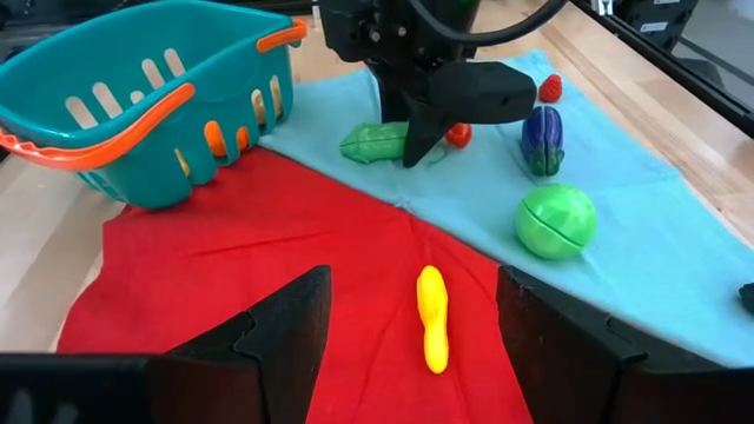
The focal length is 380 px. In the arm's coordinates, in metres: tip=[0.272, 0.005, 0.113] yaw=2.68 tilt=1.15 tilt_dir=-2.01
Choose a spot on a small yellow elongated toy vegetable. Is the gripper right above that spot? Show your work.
Small yellow elongated toy vegetable: at (430, 284)
Spot straight below the gripper: (414, 416)
Gap right in the image ≈ 0.014 m
Gap up in the image ≈ 0.071 m
Image right, in the arm's axes = (cos(yaw), sin(yaw)) = (cos(2.68), sin(2.68)) = (-0.895, 0.445)
Image up, in the arm's axes = (-sin(yaw), cos(yaw)) = (-0.445, -0.895)
Move = gap right * image right + gap up * image up = 0.014 * (-0.895, 0.445) + 0.071 * (-0.445, -0.895) = (-0.044, -0.057) m
Target = tip + move = (0.272, 0.005) + (-0.044, -0.057) = (0.228, -0.052) m
Distance to move = sqrt((-0.044)^2 + (-0.057)^2) = 0.072 m
Lined up (within 0.02 m)? 0.072 >= 0.02, so no
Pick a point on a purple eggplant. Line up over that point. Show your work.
Purple eggplant: at (543, 152)
Spot straight below the gripper: (414, 416)
Gap right in the image ≈ 0.116 m
Gap up in the image ≈ 0.189 m
Image right, in the arm's axes = (cos(yaw), sin(yaw)) = (cos(2.68), sin(2.68)) = (-0.895, 0.445)
Image up, in the arm's axes = (-sin(yaw), cos(yaw)) = (-0.445, -0.895)
Move = gap right * image right + gap up * image up = 0.116 * (-0.895, 0.445) + 0.189 * (-0.445, -0.895) = (-0.188, -0.118) m
Target = tip + move = (0.272, 0.005) + (-0.188, -0.118) = (0.084, -0.113) m
Distance to move = sqrt((-0.188)^2 + (-0.118)^2) = 0.222 m
Lined up before moving (within 0.02 m)? 0.222 >= 0.02, so no
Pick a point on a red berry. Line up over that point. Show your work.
Red berry: at (550, 88)
Spot straight below the gripper: (414, 416)
Gap right in the image ≈ 0.159 m
Gap up in the image ≈ 0.302 m
Image right, in the arm's axes = (cos(yaw), sin(yaw)) = (cos(2.68), sin(2.68)) = (-0.895, 0.445)
Image up, in the arm's axes = (-sin(yaw), cos(yaw)) = (-0.445, -0.895)
Move = gap right * image right + gap up * image up = 0.159 * (-0.895, 0.445) + 0.302 * (-0.445, -0.895) = (-0.277, -0.200) m
Target = tip + move = (0.272, 0.005) + (-0.277, -0.200) = (-0.005, -0.195) m
Distance to move = sqrt((-0.277)^2 + (-0.200)^2) = 0.342 m
Lined up before moving (within 0.02 m)? 0.342 >= 0.02, so no
